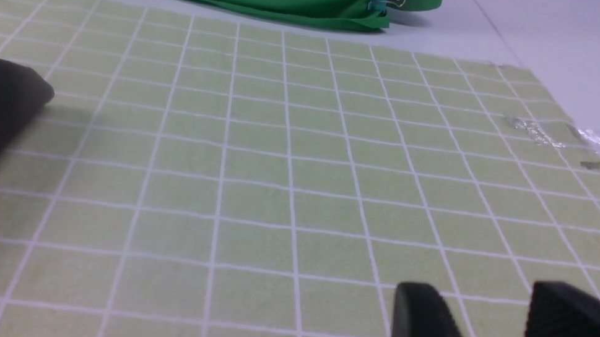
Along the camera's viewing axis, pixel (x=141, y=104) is 17.1 inches out.
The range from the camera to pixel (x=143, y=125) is 16.2 inches.
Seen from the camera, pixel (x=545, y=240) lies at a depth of 15.6 inches.
